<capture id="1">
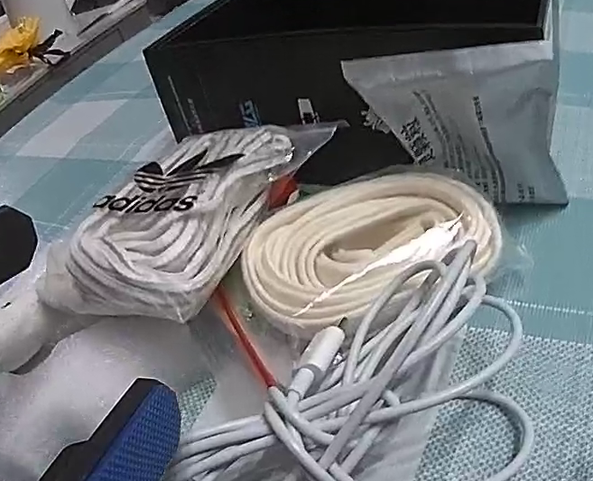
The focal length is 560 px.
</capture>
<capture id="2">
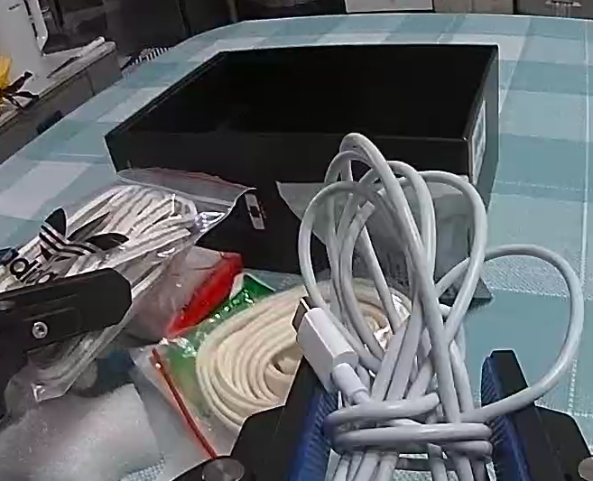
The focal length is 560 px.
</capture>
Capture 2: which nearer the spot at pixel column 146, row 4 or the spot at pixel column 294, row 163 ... spot at pixel column 294, row 163
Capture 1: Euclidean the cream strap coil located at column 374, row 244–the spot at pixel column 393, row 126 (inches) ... 1.6
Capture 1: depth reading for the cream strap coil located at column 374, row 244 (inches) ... 7.1
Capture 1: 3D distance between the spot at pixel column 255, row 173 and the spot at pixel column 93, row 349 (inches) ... 3.2
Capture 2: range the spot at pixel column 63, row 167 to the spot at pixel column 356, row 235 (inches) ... 14.8
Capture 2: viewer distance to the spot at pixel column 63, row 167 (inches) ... 17.2
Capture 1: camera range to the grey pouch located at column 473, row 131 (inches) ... 6.8
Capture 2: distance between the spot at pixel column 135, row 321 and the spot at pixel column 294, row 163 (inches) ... 3.7
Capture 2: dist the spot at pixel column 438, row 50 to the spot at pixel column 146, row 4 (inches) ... 94.7
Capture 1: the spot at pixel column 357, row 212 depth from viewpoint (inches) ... 7.2
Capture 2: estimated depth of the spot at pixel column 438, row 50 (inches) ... 11.3
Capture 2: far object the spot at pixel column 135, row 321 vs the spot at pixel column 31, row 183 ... spot at pixel column 31, row 183
